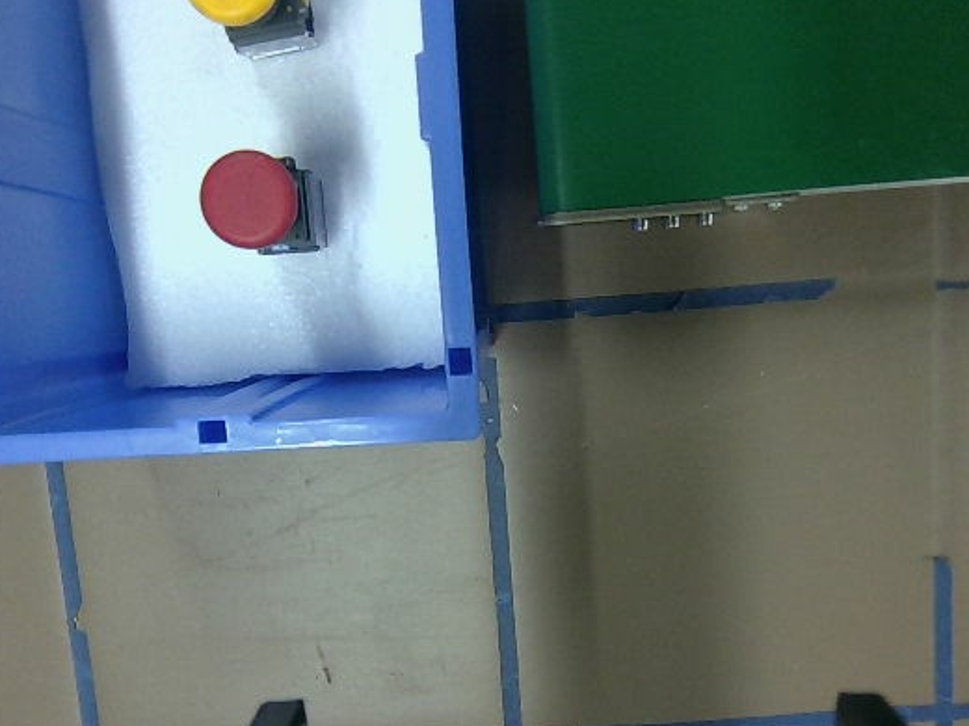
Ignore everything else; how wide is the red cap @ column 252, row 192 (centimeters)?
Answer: 3.9 cm.
